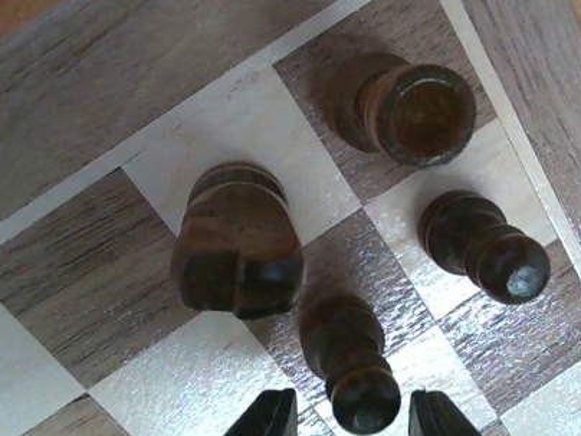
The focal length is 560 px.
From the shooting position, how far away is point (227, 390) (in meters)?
0.110

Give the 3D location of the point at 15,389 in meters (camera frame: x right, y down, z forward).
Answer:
(-0.049, 0.030, 0.105)

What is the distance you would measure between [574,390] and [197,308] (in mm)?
95

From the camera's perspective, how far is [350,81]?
0.297 ft

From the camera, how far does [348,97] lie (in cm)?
8.8

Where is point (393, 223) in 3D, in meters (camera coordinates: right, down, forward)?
(0.019, 0.001, 0.105)

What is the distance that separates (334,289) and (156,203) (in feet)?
0.118

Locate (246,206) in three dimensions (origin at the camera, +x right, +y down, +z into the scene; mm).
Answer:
(-6, -2, 76)

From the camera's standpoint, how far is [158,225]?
3.93 inches

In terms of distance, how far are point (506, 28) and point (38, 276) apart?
0.304ft

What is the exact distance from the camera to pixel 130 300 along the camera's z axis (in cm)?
10.3

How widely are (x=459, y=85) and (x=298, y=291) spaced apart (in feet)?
0.106

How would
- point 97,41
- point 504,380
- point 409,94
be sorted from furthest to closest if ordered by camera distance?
1. point 504,380
2. point 97,41
3. point 409,94

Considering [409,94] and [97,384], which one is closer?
[409,94]

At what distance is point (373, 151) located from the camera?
93mm

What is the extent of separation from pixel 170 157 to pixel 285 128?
0.020 m

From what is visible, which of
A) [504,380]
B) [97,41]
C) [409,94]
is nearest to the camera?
[409,94]

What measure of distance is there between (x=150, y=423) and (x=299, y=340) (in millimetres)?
32

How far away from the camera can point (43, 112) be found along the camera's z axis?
0.306 feet

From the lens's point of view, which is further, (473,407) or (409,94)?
(473,407)

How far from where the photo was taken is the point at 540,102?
0.102m

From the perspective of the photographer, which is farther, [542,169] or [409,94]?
[542,169]

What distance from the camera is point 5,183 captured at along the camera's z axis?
95 mm
